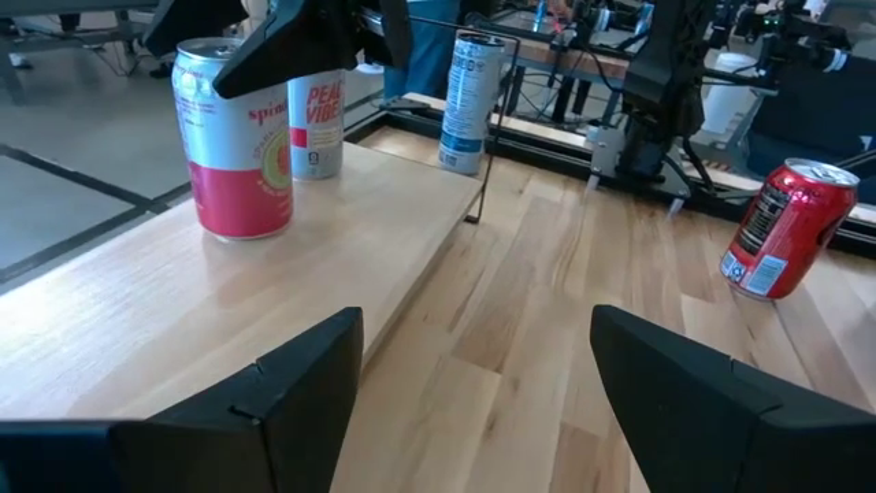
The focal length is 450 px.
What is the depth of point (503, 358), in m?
0.319
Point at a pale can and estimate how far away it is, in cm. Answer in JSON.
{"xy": [236, 129], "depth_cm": 26.2}
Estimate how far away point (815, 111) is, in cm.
189.1
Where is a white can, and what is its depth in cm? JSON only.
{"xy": [315, 89], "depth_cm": 35.1}
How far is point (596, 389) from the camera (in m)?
0.308
